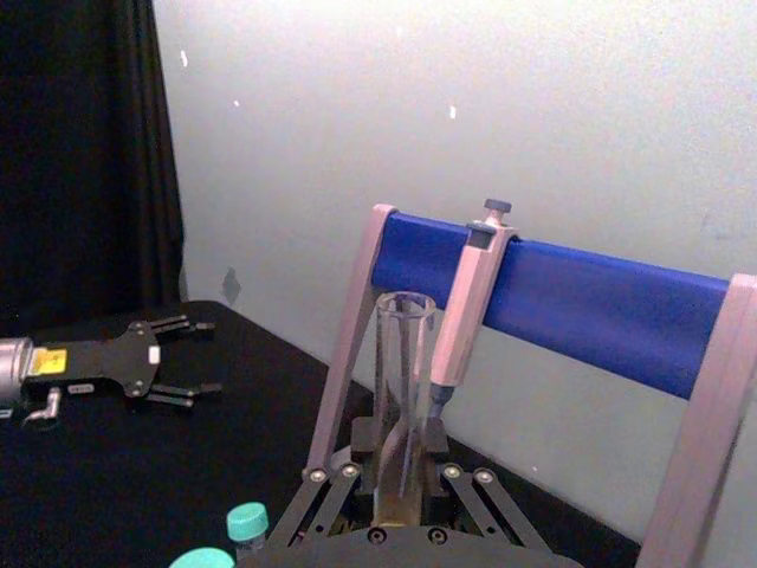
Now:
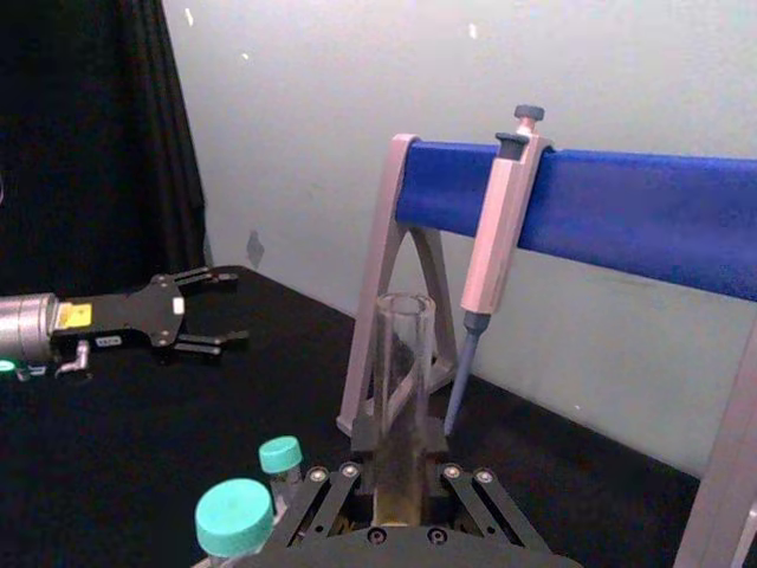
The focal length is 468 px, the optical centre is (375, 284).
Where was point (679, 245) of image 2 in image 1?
[624, 341]
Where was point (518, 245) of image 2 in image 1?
[483, 323]
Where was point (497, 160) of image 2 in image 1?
[467, 247]
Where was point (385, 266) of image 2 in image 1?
[358, 328]
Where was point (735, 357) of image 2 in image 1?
[677, 434]
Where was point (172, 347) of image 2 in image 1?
[145, 398]
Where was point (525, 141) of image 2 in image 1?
[493, 232]
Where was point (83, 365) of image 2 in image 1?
[53, 413]
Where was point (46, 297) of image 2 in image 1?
[22, 342]
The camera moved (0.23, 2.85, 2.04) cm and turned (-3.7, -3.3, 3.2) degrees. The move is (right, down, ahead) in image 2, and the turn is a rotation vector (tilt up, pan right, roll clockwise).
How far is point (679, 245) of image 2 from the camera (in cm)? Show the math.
Same point in image 1: (624, 341)
Lens distortion: small
Corrected for the turn = (624, 341) rotated by (3.7, 3.3, -3.2) degrees = (660, 297)
Shift in y = 297 - 245 = 52 px
Pixels from centre = 297 - 284 = 13 px
Depth = (focal length * move down - pixels from centre * move ahead) / shift = (468 * 2.85 - 13 * 2.04) / 52 = (1333.8 - 26.52) / 52 = 1307.28 / 52 = 25.1 cm
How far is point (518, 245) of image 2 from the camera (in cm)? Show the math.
Same point in image 1: (483, 323)
Lens distortion: small
Corrected for the turn = (483, 323) rotated by (3.7, 3.3, -3.2) degrees = (513, 286)
Shift in y = 286 - 245 = 41 px
Pixels from centre = 286 - 284 = 2 px
Depth = (focal length * move down - pixels from centre * move ahead) / shift = (468 * 2.85 - 2 * 2.04) / 41 = (1333.8 - 4.08) / 41 = 1329.72 / 41 = 32.4 cm
